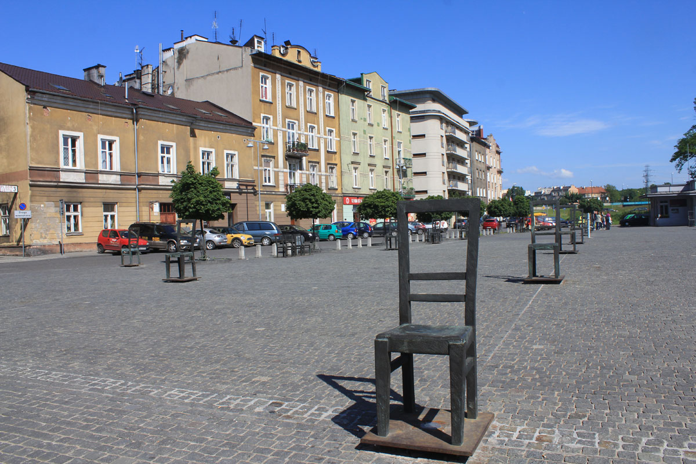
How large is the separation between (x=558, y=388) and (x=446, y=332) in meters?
1.64

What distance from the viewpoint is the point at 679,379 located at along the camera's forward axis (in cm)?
498

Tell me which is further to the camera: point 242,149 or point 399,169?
point 399,169

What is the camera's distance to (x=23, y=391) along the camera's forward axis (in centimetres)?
521

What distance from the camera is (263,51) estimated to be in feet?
146

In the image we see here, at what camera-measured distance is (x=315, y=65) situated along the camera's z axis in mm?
50906

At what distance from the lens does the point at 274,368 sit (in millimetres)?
5809

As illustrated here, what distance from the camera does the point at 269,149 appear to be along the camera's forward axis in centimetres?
4447

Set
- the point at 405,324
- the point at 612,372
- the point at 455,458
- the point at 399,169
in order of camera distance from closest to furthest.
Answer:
the point at 455,458 < the point at 405,324 < the point at 612,372 < the point at 399,169

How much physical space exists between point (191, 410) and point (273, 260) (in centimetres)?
1780

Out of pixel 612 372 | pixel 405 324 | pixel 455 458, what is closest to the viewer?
pixel 455 458

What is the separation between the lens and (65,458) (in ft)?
12.2

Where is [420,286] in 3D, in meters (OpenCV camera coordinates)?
(1.56, 1.17, 12.29)

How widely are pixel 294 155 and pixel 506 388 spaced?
4265cm

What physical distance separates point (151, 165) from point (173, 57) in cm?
1642

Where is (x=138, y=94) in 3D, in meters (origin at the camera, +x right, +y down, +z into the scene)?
(-13.85, -9.09, 37.66)

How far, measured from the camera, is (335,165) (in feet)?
171

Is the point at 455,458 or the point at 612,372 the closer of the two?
the point at 455,458

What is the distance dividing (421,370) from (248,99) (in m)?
40.1

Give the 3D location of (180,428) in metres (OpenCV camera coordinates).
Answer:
(-1.24, 1.45, 4.20)

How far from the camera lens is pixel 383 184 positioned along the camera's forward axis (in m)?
59.8

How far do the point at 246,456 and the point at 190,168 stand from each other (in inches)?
1078

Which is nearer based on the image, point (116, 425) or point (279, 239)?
point (116, 425)
